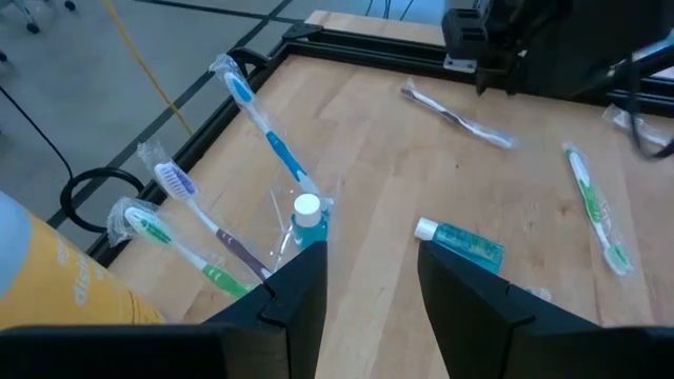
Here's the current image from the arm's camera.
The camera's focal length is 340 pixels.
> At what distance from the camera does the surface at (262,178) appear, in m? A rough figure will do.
0.44 metres
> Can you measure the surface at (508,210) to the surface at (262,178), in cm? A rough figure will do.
30 centimetres
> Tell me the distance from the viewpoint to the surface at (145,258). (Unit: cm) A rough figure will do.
37 centimetres
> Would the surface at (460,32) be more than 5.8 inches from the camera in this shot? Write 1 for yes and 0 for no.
1
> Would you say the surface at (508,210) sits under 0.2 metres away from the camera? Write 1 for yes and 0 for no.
0
